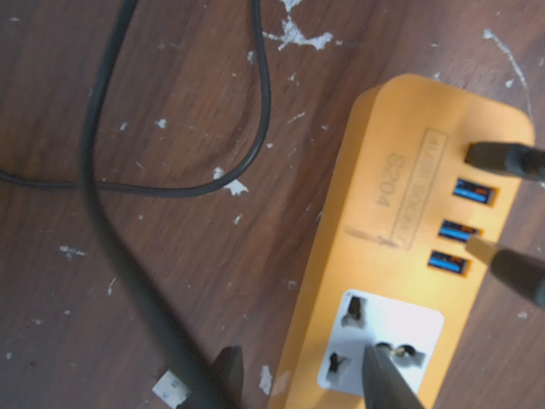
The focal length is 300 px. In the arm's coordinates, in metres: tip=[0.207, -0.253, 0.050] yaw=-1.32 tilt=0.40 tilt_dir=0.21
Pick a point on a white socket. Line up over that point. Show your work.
White socket: pixel (403, 325)
Going straight down, the gripper lands at: (299, 343)
Error right in the image ≈ 0.033 m
Error up in the image ≈ 0.006 m
Image right, in the arm's axes = (cos(yaw), sin(yaw)) = (cos(-1.32), sin(-1.32)) = (0.248, -0.969)
Image up, in the arm's axes = (-sin(yaw), cos(yaw)) = (0.969, 0.248)
Move = error right · image right + error up · image up = 0.033 · (0.248, -0.969) + 0.006 · (0.969, 0.248) = (0.014, -0.030) m
Goal = tip + move = (0.207, -0.253) + (0.014, -0.030) = (0.221, -0.283) m
Length of the move = √(0.014² + (-0.030)²) = 0.033 m
Lined up already (within 0.02 m)? 0.033 ≥ 0.02, so no
